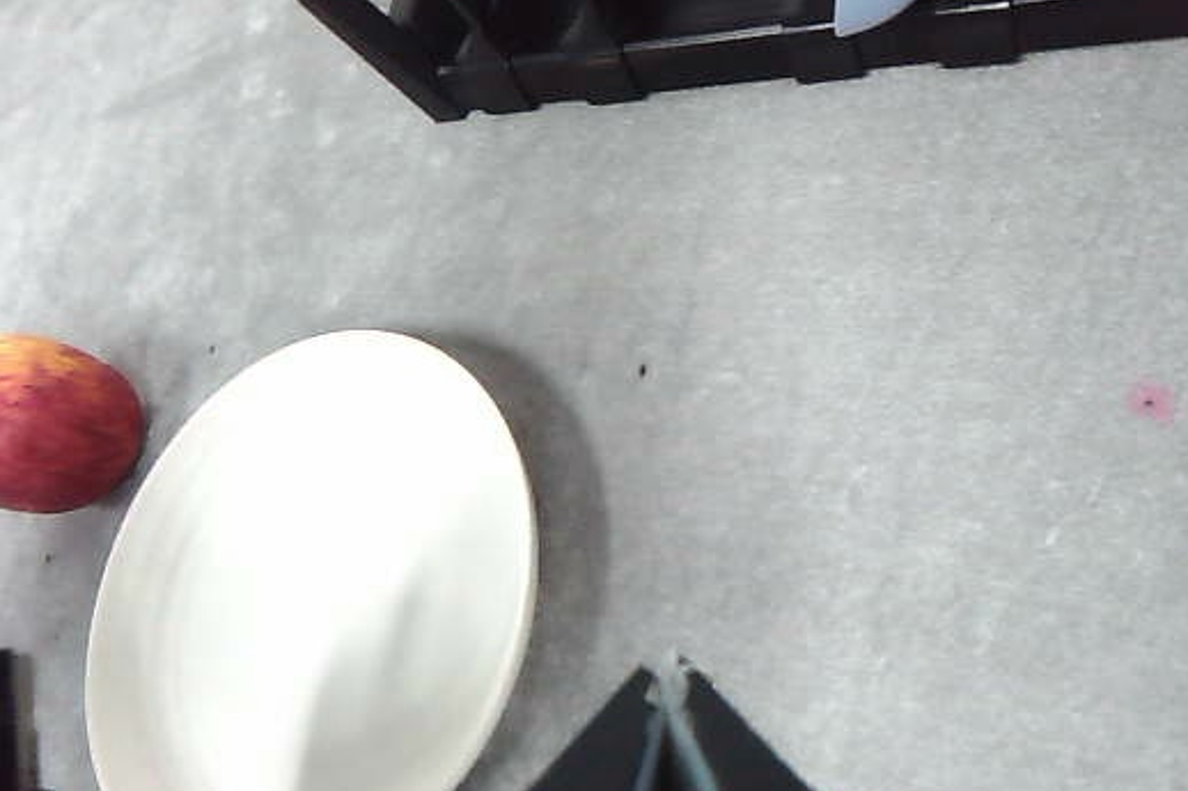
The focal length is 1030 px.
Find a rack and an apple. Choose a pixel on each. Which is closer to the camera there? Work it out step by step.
Rack: pixel (686, 26), depth: about 36.7 cm
Apple: pixel (28, 420), depth: about 40.4 cm
Depths: 36.7 < 40.4
Closer: rack
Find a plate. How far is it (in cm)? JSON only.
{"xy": [319, 597], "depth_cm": 39.2}
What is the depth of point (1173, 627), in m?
0.267
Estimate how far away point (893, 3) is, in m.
0.278
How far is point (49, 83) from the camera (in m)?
0.560
